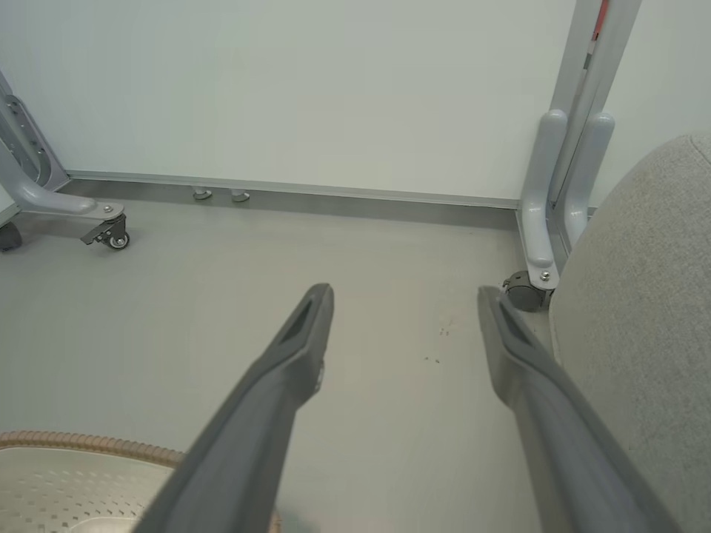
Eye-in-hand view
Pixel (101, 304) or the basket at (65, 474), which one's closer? The basket at (65, 474).
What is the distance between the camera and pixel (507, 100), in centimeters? 51.5 centimeters.
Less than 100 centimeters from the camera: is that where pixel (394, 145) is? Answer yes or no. Yes.
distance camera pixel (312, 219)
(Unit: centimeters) 74.5 centimeters.
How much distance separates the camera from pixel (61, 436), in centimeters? 29.6 centimeters.
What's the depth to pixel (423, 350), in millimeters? 496 millimeters.
